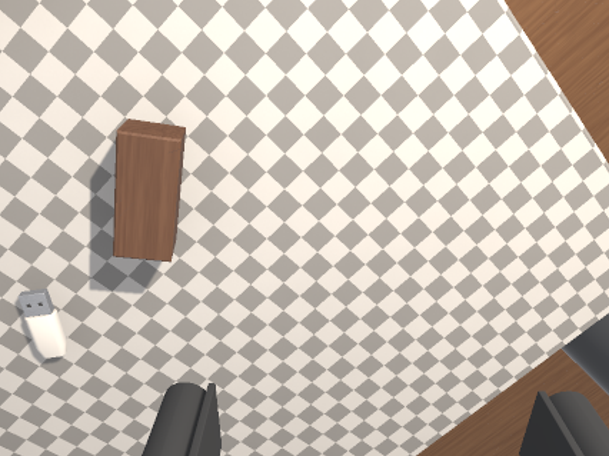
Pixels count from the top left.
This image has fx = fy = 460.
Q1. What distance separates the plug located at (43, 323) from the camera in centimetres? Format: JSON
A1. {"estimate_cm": 21.7}

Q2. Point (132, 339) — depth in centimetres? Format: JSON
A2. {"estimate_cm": 23.7}

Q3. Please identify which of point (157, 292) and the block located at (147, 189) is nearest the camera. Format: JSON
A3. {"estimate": "block located at (147, 189)"}

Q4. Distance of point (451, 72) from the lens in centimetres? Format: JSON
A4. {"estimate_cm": 20.6}

